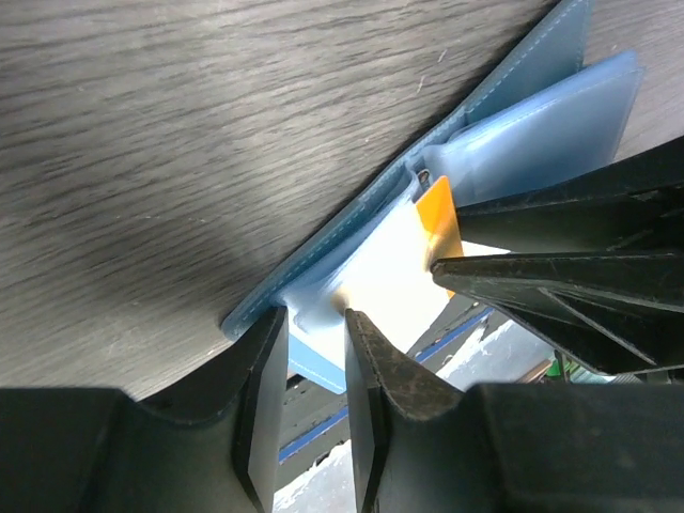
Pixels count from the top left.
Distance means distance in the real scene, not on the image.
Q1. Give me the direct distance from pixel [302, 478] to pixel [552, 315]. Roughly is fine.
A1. 18 centimetres

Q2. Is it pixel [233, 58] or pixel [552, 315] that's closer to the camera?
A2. pixel [233, 58]

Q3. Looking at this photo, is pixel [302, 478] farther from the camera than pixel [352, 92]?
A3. yes

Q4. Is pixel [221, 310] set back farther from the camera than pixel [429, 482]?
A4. yes

